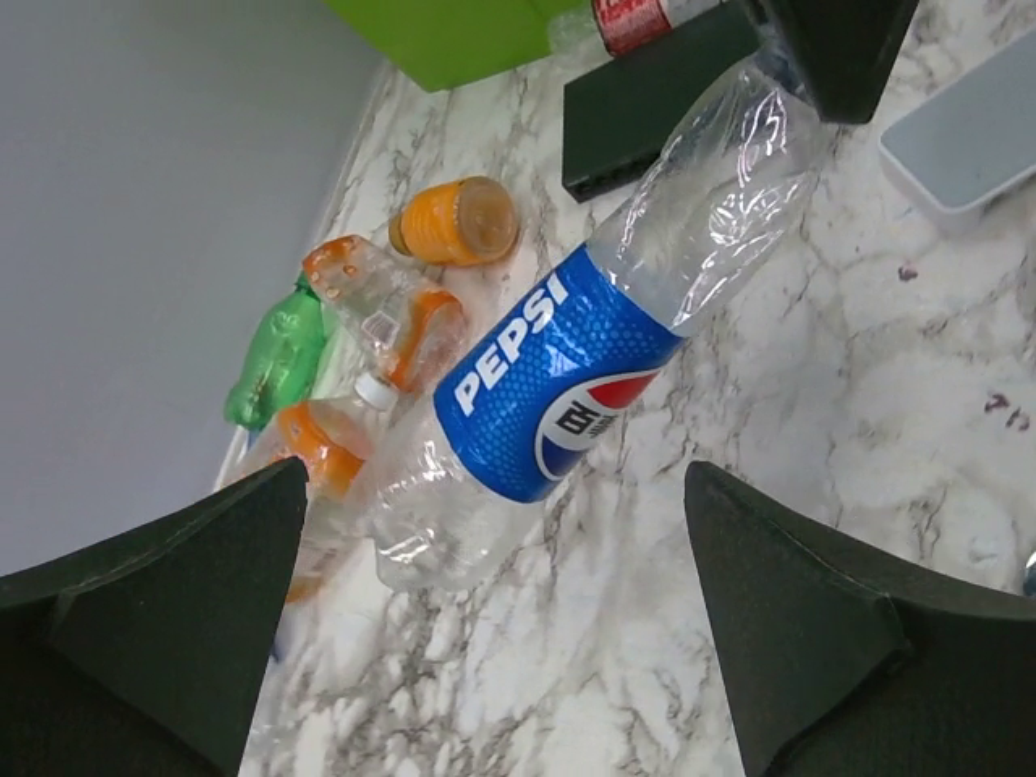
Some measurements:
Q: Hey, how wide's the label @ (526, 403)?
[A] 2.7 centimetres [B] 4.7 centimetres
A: [B] 4.7 centimetres
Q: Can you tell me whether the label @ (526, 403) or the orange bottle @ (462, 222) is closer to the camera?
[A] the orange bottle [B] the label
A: [B] the label
